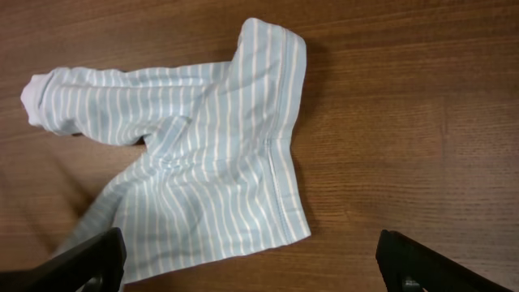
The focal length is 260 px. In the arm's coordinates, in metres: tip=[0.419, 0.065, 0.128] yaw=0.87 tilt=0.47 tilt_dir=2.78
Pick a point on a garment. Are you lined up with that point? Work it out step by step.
Garment: pixel (200, 203)
Where the gripper would land: (283, 187)
Gap right in the picture: about -0.077 m
Gap up in the picture: about -0.018 m
Picture right, in the arm's axes = (cos(yaw), sin(yaw)) = (cos(0.87), sin(0.87)) = (0.645, 0.764)
Picture up, in the arm's axes = (-sin(yaw), cos(yaw)) = (-0.764, 0.645)
Move = gap right * picture right + gap up * picture up = -0.077 * (0.645, 0.764) + (-0.018) * (-0.764, 0.645) = (-0.036, -0.070) m
New position = tip + move = (0.419, 0.065) + (-0.036, -0.070) = (0.383, -0.005) m
Distance to move = sqrt((-0.036)^2 + (-0.070)^2) = 0.079 m
Lined up (within 0.02 m)? 0.079 >= 0.02, so no
